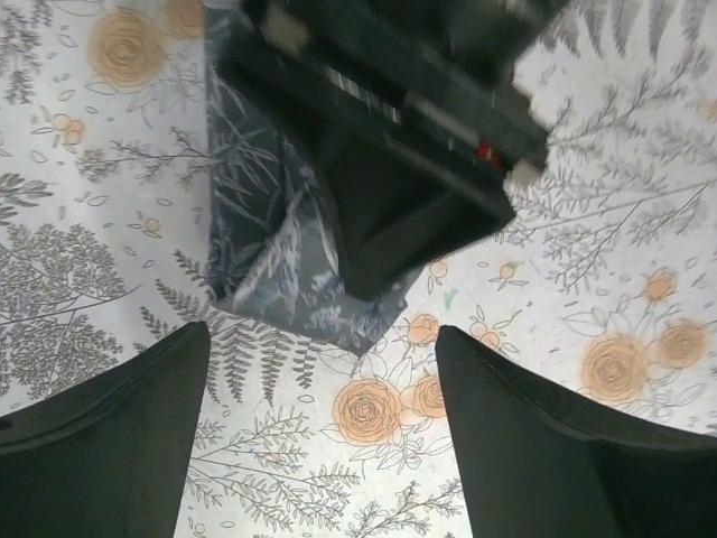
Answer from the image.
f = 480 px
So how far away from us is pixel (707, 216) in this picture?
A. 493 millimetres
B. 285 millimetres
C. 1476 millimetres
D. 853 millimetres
B

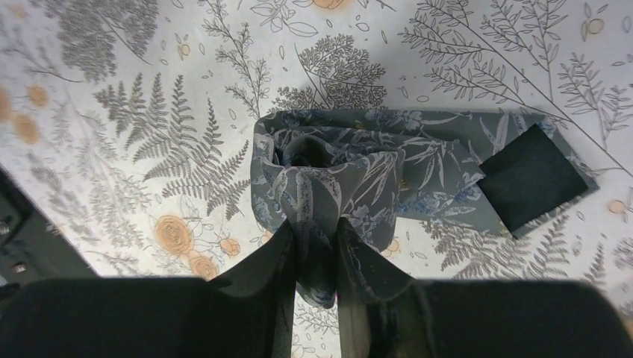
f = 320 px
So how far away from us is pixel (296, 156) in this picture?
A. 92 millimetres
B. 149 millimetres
B

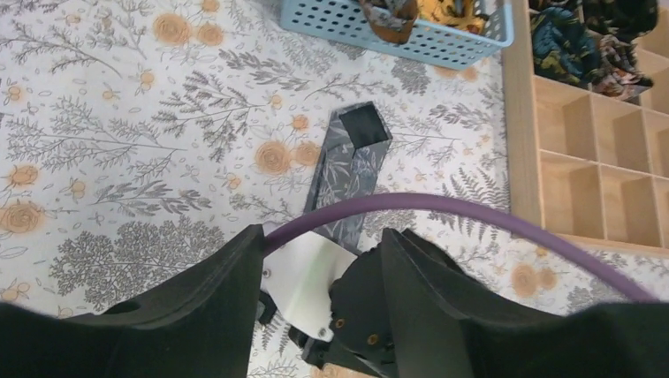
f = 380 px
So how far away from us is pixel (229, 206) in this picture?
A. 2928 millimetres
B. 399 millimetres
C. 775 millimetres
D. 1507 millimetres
B

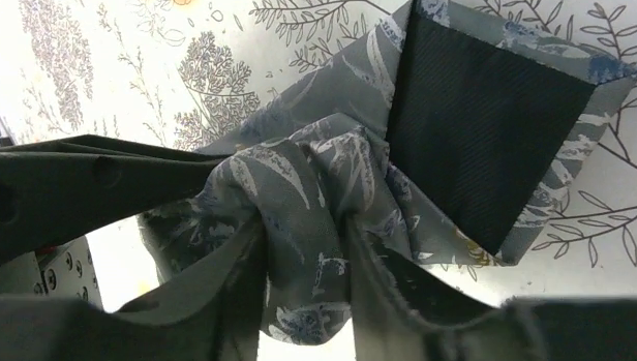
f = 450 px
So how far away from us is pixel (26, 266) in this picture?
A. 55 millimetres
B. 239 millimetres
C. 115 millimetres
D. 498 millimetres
C

